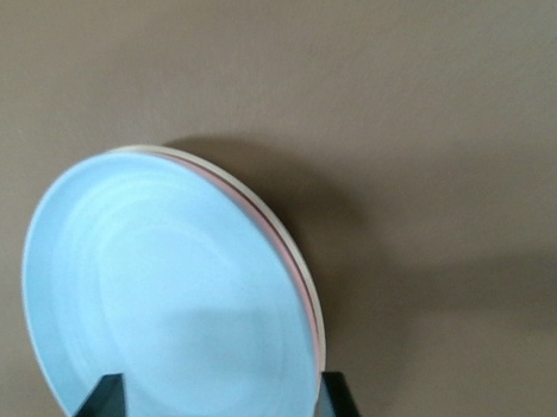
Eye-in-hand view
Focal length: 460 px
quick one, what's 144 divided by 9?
16
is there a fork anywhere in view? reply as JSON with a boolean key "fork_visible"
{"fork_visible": false}
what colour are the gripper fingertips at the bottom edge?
black
What's the distance from my viewpoint to the point at (543, 278), in cm?
19.3 cm
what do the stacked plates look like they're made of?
plastic, by the look of it
Is the beige plate at (311, 284) more than 34 cm from where the picture was taken?
Nope
